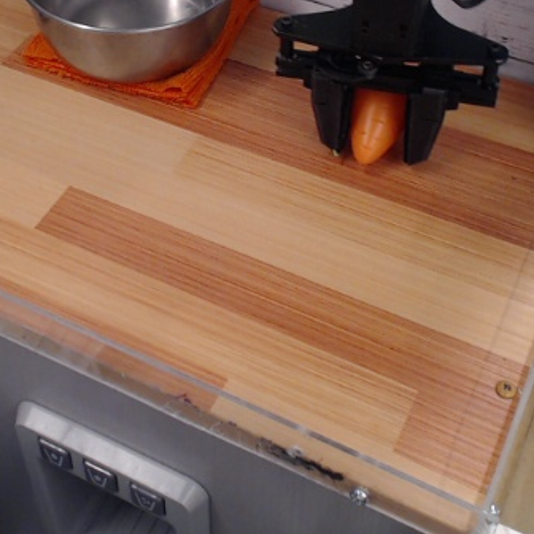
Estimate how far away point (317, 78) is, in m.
0.442
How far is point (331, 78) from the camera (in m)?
0.440
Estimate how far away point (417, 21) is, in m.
0.407
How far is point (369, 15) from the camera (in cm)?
41.1
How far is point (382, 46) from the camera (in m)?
0.421
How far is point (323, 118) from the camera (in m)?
0.460
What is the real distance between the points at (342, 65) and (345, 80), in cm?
0.7
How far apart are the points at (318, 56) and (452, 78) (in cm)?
6.0
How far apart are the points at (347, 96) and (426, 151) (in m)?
0.046
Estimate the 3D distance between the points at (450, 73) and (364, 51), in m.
0.039
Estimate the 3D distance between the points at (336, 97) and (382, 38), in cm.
4.1
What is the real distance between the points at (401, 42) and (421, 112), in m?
0.038
